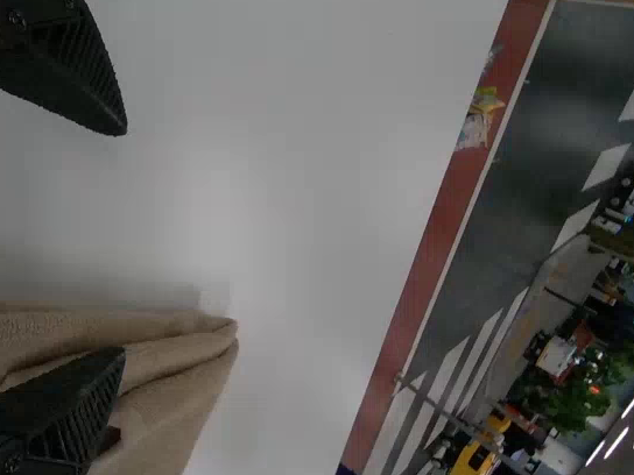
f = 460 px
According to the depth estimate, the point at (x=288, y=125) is 0.3 m from the camera.
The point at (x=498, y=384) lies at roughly 8.3 m from the camera.
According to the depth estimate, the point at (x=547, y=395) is 9.8 m from the camera.
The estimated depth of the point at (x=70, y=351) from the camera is 0.3 m.
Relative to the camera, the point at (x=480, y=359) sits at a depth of 6.2 m.
